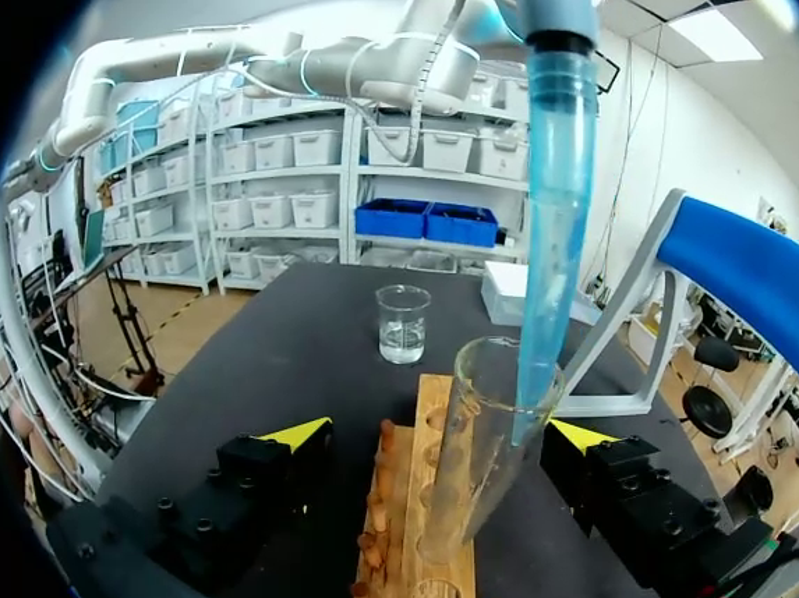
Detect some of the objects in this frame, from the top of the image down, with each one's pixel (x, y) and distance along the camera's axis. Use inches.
1. white plastic storage bin: [396, 137], 54.1 in
2. white box: [311, 148], 57.8 in
3. white plastic storage bin: [442, 151], 55.2 in
4. white box: [274, 152], 57.9 in
5. white plastic storage bin: [502, 155], 55.7 in
6. white box: [239, 158], 57.4 in
7. white box: [313, 209], 65.7 in
8. white box: [267, 212], 65.1 in
9. white box: [229, 215], 63.0 in
10. blue plastic bin: [381, 216], 63.4 in
11. blue plastic bin: [444, 222], 63.4 in
12. white box: [241, 264], 73.8 in
13. glass beaker: [402, 308], 12.8 in

